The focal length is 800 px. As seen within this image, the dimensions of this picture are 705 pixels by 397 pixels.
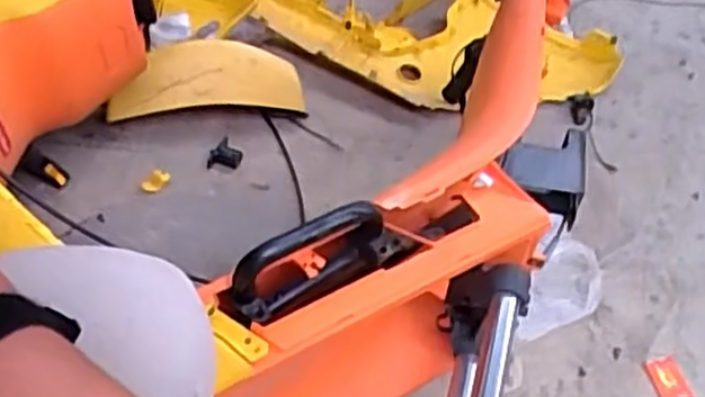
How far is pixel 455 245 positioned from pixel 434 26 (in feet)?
3.319

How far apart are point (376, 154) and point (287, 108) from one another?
0.155 meters

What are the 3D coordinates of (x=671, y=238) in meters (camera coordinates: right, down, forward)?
(0.500, 0.064, 1.265)

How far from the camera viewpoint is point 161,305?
39.7 centimetres

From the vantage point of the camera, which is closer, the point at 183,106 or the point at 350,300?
the point at 350,300

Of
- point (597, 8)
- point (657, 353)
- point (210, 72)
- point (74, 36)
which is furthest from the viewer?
point (597, 8)

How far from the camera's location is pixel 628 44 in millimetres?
1727

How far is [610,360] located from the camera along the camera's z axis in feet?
3.442

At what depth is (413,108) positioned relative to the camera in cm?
135.5

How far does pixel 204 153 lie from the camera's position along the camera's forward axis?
1172 millimetres

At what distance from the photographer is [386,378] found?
0.832 meters

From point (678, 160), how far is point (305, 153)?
68.6 centimetres

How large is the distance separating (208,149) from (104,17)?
290mm

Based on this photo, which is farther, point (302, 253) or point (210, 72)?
point (210, 72)

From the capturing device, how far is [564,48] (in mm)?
1608

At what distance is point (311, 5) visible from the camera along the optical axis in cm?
143.0

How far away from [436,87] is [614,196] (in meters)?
0.348

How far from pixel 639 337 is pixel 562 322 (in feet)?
0.360

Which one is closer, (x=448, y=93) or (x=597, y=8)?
(x=448, y=93)

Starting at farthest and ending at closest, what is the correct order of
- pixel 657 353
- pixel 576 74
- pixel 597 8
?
pixel 597 8, pixel 576 74, pixel 657 353

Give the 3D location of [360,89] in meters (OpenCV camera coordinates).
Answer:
(0.014, -0.186, 1.368)

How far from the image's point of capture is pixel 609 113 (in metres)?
1.490

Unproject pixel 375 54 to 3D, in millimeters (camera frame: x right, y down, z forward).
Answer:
(41, -259, 1448)
